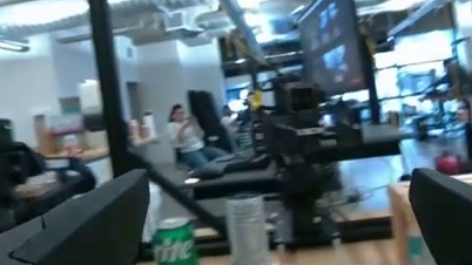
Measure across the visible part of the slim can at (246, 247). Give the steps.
Actual span ≈ 5.5 cm
Edges: (231, 249), (267, 245)
Span in pixels = √((267 - 231)² + (249 - 245)²) = 36 px
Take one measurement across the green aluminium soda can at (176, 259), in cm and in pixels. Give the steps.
Actual span ≈ 6.1 cm
Edges: (157, 263), (197, 256)
Span in pixels = √((197 - 157)² + (263 - 256)²) = 41 px
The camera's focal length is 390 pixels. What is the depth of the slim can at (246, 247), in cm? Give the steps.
Depth = focal length · actual span / span in pixels = 390 · 5.5 / 36 = 59.6 cm
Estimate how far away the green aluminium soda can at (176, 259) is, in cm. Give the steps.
Depth = focal length · actual span / span in pixels = 390 · 6.1 / 41 = 58.0 cm
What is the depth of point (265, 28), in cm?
517.2
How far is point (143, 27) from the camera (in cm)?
525.4
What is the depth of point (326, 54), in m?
1.405
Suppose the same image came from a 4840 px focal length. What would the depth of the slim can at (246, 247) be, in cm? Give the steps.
Depth = focal length · actual span / span in pixels = 4840 · 5.5 / 36 = 739.4 cm
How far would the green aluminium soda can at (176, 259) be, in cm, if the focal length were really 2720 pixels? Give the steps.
Depth = focal length · actual span / span in pixels = 2720 · 6.1 / 41 = 404.7 cm
